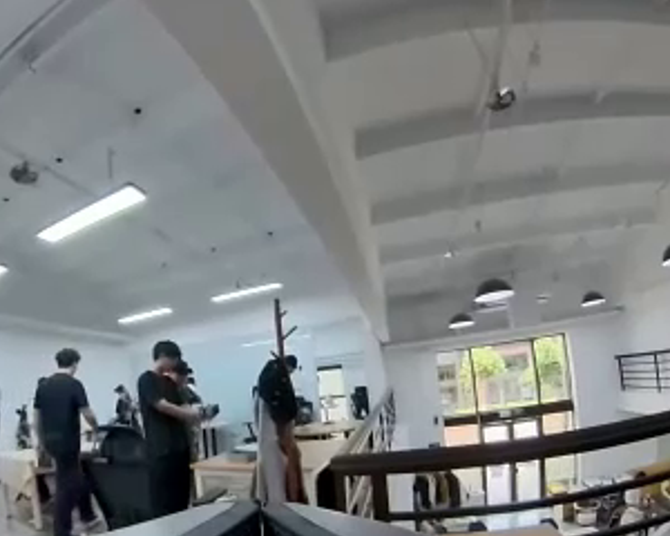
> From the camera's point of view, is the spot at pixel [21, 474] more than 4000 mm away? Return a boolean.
false
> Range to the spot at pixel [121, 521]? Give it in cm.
149.6 cm
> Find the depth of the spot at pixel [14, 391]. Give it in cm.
306.9 cm
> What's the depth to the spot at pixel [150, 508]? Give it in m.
1.542 m
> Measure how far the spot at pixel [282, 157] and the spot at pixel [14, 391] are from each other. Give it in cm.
483.8 cm
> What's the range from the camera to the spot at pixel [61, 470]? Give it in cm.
164.3 cm
